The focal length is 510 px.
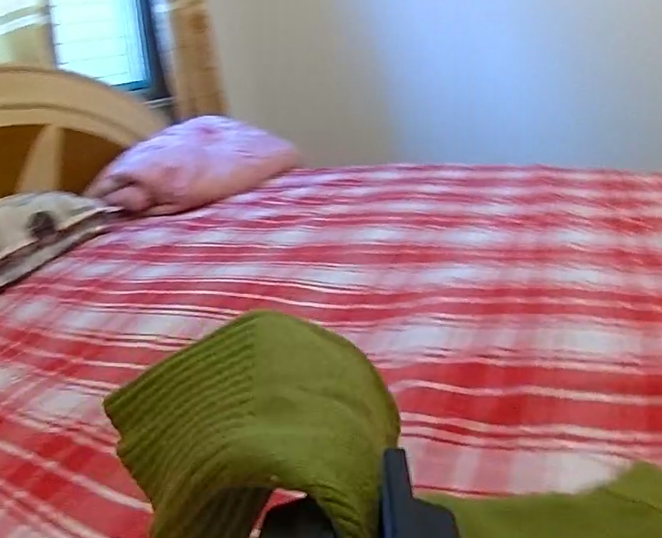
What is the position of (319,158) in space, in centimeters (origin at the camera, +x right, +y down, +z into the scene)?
(-5.9, -51.8, 233.9)

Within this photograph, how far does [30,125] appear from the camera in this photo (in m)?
1.216

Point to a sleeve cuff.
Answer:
(252, 425)

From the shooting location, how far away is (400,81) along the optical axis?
2081 millimetres

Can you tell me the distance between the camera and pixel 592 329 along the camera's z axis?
1.377 feet

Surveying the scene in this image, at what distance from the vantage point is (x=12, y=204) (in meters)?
0.931

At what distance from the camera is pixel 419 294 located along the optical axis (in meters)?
0.552

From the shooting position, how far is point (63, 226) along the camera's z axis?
39.59 inches

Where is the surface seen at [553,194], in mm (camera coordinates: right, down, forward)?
(434, -157, 925)

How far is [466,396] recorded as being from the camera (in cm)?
36.7

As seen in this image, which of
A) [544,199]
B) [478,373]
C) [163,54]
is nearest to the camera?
[478,373]

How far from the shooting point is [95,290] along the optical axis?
742mm

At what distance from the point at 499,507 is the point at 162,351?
1.269 ft

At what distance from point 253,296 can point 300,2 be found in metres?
1.927

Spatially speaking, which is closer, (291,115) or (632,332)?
(632,332)

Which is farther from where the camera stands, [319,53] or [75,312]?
[319,53]

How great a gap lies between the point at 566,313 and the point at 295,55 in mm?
2050

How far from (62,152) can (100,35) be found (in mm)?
556
